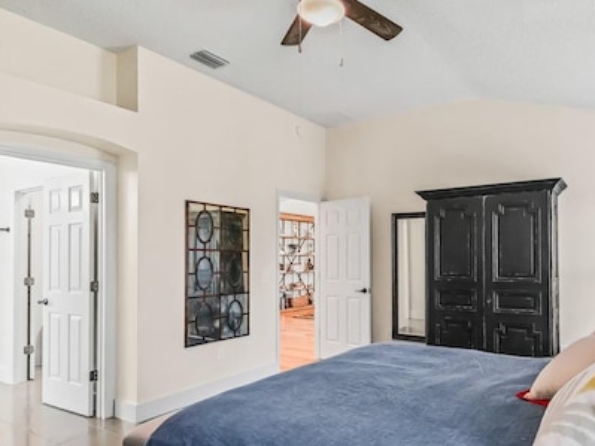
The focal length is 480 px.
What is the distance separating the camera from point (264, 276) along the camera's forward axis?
204 inches

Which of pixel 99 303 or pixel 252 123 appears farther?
pixel 252 123

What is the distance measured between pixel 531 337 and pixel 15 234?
521 cm

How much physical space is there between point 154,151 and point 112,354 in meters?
1.71

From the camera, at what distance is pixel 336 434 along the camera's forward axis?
4.59ft

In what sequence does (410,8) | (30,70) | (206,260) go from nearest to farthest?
(410,8)
(30,70)
(206,260)

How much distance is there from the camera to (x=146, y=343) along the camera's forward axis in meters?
4.03

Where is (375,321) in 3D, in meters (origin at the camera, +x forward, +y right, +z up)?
(5.50, 0.93, -1.17)

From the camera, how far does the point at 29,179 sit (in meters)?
5.28

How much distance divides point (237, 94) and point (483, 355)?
11.7 feet

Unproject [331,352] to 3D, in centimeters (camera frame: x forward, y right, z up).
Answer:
(566, 43, -157)

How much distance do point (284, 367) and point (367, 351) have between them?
3.29 meters

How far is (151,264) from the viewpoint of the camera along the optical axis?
4127mm

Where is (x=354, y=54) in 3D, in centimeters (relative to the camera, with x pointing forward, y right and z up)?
(399, 48, 136)

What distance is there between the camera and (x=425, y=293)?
4593 millimetres

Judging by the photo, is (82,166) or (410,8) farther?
(82,166)

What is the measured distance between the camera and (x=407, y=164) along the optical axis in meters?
5.44

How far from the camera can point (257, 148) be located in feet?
17.0

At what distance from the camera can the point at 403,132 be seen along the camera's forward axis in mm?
5505

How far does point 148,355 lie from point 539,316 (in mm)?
3264

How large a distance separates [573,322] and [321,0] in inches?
145

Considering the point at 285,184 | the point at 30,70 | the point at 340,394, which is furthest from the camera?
the point at 285,184

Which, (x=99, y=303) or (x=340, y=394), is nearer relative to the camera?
(x=340, y=394)
